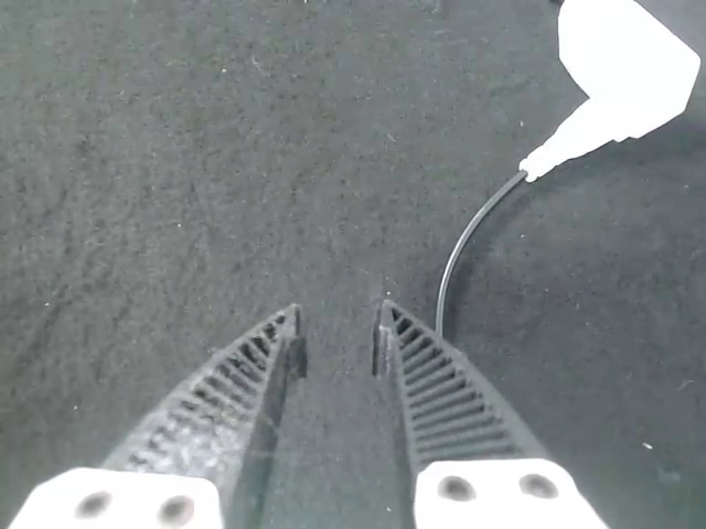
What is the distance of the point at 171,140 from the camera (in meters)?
0.207

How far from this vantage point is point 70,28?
8.91 inches

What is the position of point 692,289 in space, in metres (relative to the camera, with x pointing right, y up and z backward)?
(0.116, -0.011, -0.169)

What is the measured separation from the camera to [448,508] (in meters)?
0.074

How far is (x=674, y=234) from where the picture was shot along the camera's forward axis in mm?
174

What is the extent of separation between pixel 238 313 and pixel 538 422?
11.0cm

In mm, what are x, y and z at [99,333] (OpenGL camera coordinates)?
(-93, -29, -190)

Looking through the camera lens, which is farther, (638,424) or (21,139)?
(21,139)

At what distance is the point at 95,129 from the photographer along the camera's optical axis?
0.212 m

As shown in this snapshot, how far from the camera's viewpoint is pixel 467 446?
0.088 m

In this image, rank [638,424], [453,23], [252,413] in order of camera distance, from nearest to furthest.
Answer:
[252,413], [638,424], [453,23]

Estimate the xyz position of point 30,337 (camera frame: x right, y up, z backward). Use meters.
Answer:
(-0.121, -0.031, -0.193)

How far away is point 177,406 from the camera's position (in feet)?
0.307

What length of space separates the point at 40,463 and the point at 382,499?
0.123 m

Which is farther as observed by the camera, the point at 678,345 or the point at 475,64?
the point at 475,64

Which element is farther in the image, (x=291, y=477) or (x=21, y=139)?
(x=21, y=139)

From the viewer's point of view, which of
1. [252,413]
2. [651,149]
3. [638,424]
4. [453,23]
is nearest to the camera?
[252,413]

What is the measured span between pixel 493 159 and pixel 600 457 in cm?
10.8

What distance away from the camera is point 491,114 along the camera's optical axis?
0.633ft

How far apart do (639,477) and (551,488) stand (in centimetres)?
10.6

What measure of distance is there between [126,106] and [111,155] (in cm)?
2.3

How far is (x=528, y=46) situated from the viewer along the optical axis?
198mm

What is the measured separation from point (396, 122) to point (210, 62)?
0.085m
